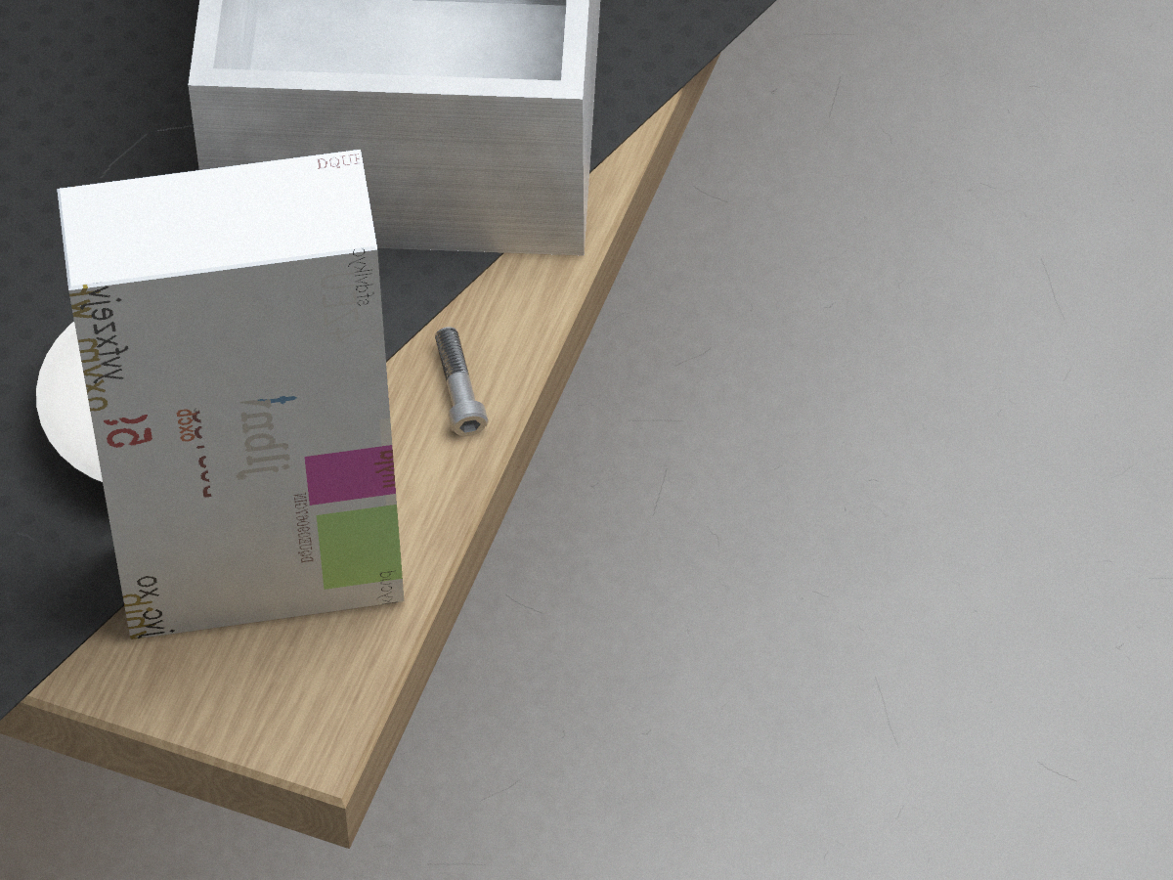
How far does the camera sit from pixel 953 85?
7.392 feet

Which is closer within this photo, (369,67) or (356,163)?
(356,163)

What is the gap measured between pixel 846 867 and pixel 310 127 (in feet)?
2.37

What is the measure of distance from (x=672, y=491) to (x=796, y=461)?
0.07 metres

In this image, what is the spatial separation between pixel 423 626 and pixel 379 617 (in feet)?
0.05

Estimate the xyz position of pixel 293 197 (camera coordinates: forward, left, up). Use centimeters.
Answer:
(118.8, 8.3, 6.9)

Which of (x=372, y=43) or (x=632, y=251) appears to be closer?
(x=372, y=43)

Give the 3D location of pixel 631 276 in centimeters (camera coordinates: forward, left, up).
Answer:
(218.0, -2.4, 8.5)

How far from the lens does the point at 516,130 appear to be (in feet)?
4.45

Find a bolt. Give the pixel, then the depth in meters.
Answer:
(459, 385), 1.365 meters

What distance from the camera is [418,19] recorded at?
1.46 metres

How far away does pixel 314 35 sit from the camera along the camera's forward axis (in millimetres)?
1460

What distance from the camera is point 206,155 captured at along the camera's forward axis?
4.507 feet

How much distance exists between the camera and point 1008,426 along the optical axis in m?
2.12

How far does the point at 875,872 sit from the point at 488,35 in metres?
0.64

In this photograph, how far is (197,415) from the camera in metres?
1.23

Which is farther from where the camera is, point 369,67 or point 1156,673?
point 1156,673

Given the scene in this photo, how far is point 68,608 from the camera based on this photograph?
4.355ft
